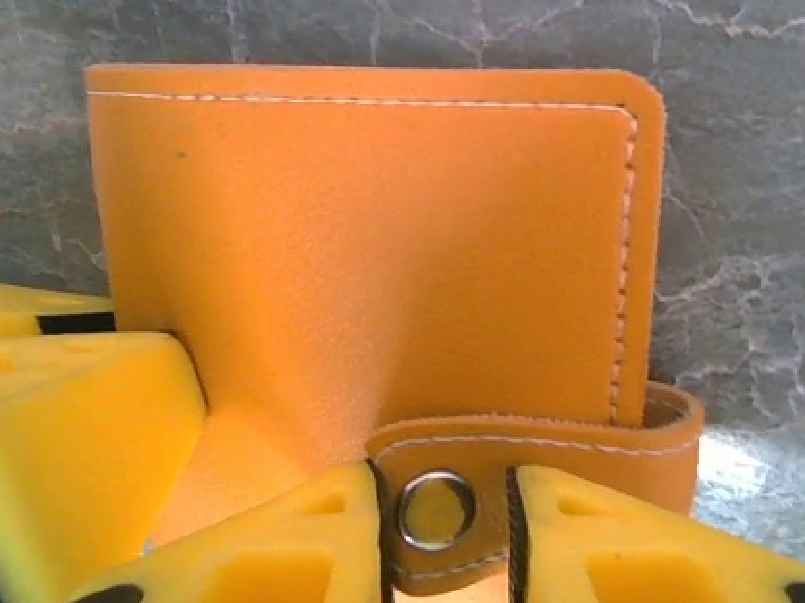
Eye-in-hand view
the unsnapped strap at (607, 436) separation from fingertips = 0.02 m
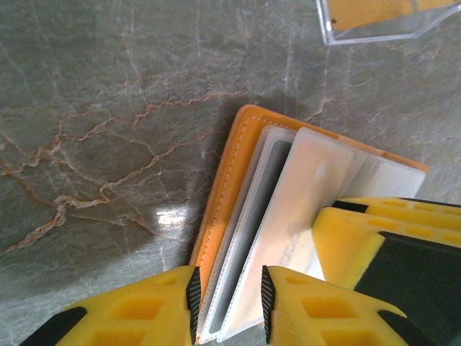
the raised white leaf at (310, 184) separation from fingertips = 0.05 m
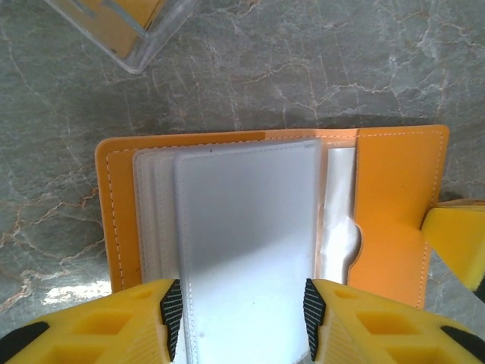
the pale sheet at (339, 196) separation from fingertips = 0.06 m
